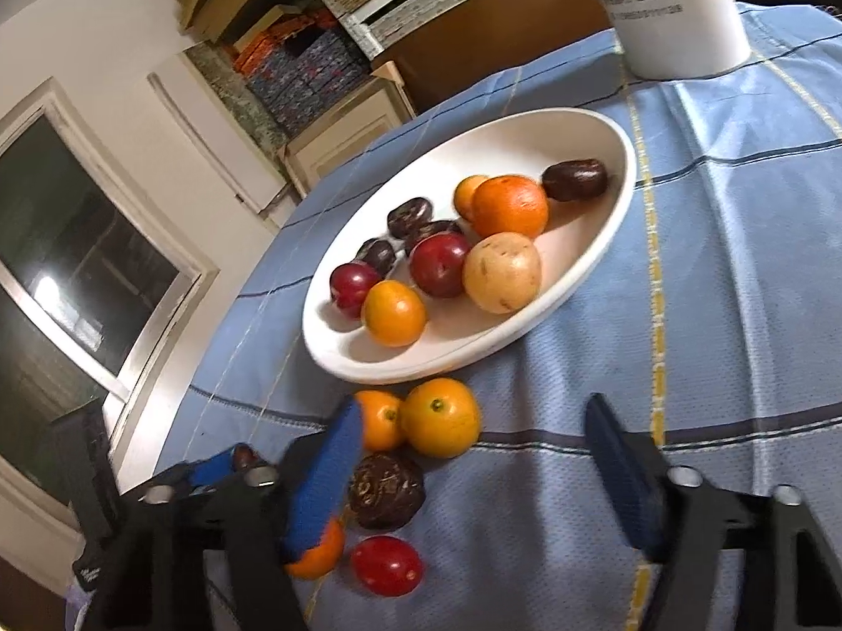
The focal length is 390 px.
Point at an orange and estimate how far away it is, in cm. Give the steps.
Location: (440, 409)
Edge pixels: (403, 418), (480, 418)
Size in the image = 480 - 403 = 77 px
Actual size: about 3.4 cm
Distance from the camera = focal length * actual size / size in the image = 390 * 3.4 / 77 = 17.2 cm
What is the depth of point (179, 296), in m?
1.144
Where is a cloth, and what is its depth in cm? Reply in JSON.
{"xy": [793, 342], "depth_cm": 11.6}
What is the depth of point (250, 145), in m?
1.324
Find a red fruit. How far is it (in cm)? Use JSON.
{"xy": [387, 564], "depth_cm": 12.6}
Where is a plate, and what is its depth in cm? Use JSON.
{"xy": [529, 141], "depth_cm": 30.3}
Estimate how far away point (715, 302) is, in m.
0.149
